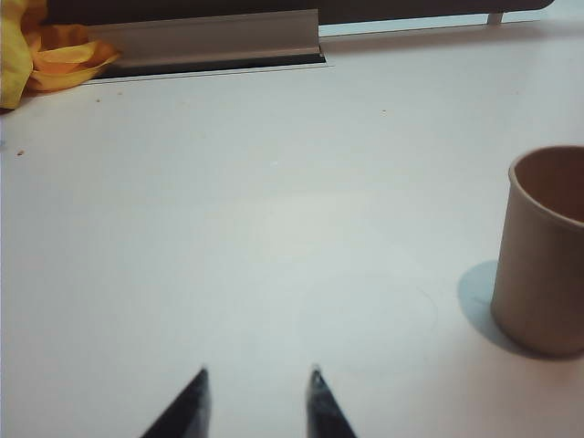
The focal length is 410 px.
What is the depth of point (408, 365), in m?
0.225
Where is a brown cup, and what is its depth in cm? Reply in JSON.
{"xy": [543, 251], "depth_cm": 18.8}
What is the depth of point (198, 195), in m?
0.365
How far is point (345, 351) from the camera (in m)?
0.233
